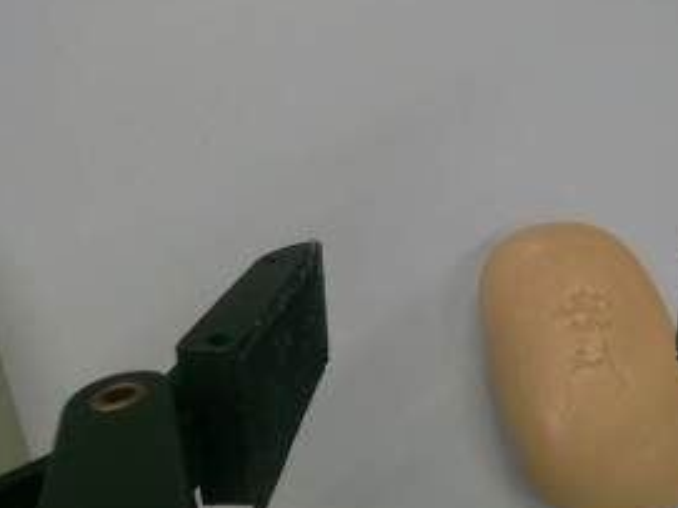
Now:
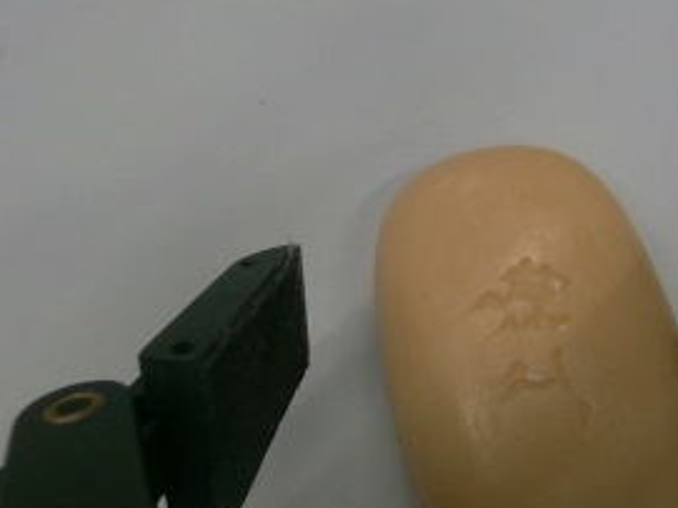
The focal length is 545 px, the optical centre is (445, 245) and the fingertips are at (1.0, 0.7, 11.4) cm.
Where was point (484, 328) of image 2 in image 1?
[558, 328]
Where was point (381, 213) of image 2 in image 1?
[481, 263]
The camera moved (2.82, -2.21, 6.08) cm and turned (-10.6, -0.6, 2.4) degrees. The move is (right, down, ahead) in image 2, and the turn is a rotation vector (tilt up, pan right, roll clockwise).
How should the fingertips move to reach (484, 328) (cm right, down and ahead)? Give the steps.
In image 1: (558, 328)
Lens distortion: small
Corrected for the turn = (558, 328) rotated by (10.6, 0.6, -2.4) degrees = (564, 222)
Disparity in y = 222 - 328 = -106 px
Pixels from centre = 222 - 245 = -23 px
Depth = (focal length * move down - pixels from centre * move ahead) / disparity = (545 * (-2.21) - (-23) * 6.08) / (-106) = (-1204.45 - (-139.84)) / (-106) = -1064.61 / (-106) = 10.0 cm
Right of the camera = (x - centre x) * depth / focal length = (484 - 445) * 10.0 / 545 = 0.7 cm
Down from the camera = (y - centre y) * depth / focal length = (328 - 245) * 10.0 / 545 = 1.5 cm
Offset = (right, down, depth) - fingertips = (0.7, 1.5, 10.0) - (1.0, 0.7, 11.4) = (-0.3, 0.8, -1.4) cm
Between the fingers? yes
